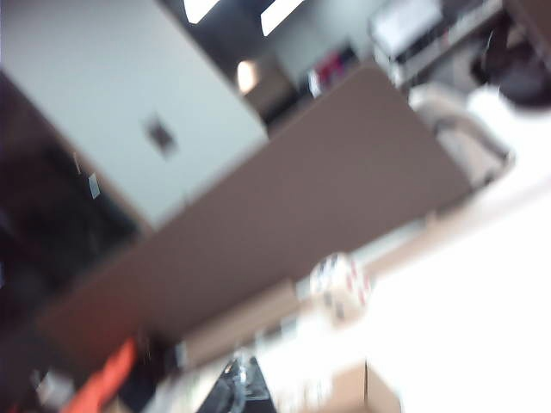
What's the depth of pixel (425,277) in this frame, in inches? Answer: 26in
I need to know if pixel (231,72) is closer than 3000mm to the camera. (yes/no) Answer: no
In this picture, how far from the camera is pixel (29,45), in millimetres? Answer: 2210mm
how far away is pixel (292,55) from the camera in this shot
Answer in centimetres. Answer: 408cm
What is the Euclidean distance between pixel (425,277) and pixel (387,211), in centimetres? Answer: 16cm
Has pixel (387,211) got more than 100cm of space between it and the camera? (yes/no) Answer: no
